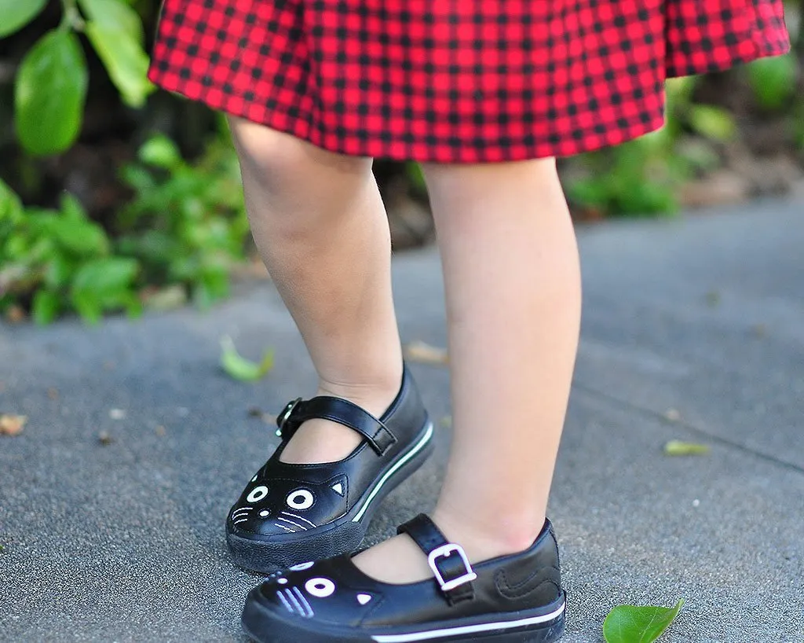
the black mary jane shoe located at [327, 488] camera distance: 31.5 in
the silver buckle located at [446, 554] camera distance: 28.0 in
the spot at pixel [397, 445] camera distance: 33.5 in
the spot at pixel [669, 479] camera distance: 37.4 in
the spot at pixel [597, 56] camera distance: 26.7 in
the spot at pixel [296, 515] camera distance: 31.0 in
